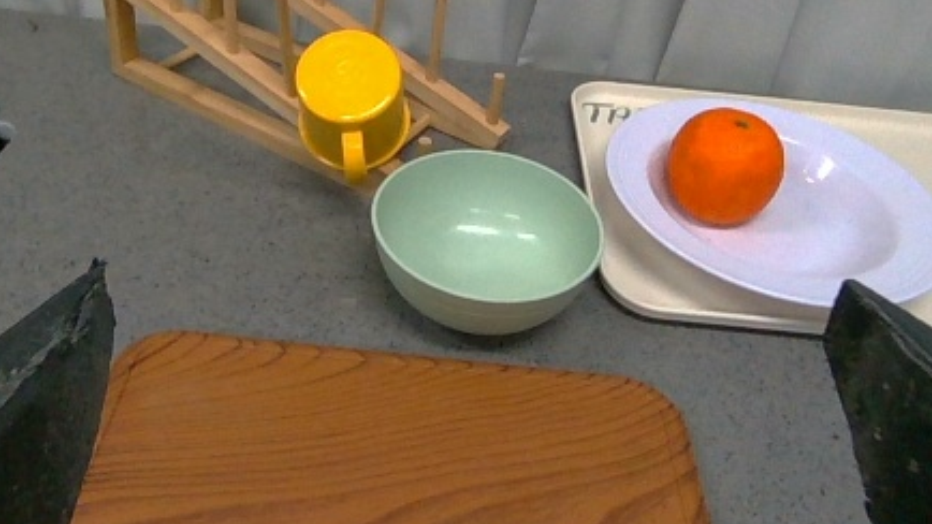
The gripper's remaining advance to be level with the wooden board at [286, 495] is 0.182 m.
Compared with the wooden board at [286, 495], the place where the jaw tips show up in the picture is higher.
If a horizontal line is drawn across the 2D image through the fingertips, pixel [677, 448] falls below it.
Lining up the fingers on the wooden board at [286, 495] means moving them 0.054 m left and 0.268 m down.
